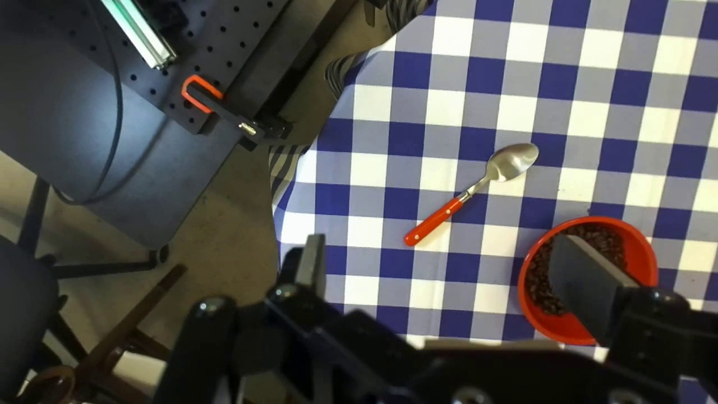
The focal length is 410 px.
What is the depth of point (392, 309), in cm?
56.3
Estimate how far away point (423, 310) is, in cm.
56.3
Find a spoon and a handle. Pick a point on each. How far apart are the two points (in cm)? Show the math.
Spoon: pixel (512, 159), depth ≈ 51.0 cm
Handle: pixel (415, 236), depth ≈ 52.9 cm
Gap in the image plane ≈ 15.3 cm
Depth gap = 52.9 - 51.0 = 1.9 cm
Straight-line distance = √(gap in the image plane² + depth gap²) = √(15.3² + 1.9²) = 15.4 cm
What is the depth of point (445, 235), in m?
0.538
